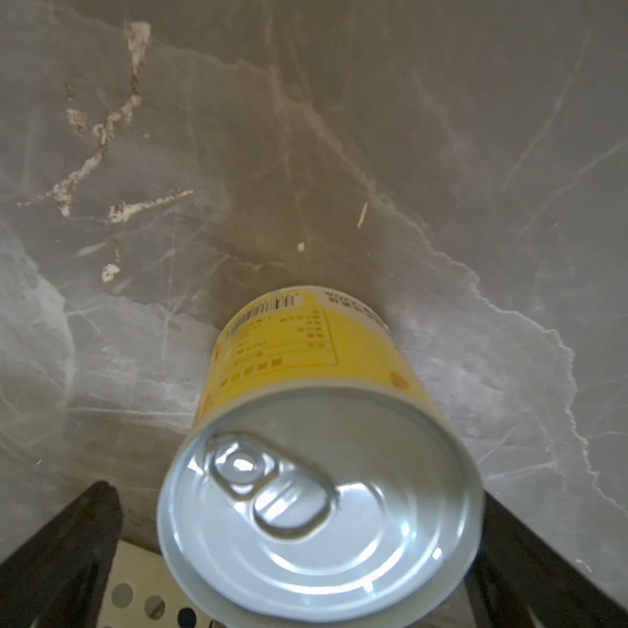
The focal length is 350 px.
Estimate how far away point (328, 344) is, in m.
0.09
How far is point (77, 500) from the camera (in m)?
0.09
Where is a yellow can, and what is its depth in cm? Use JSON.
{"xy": [320, 502], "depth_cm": 8.0}
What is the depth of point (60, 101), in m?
0.11
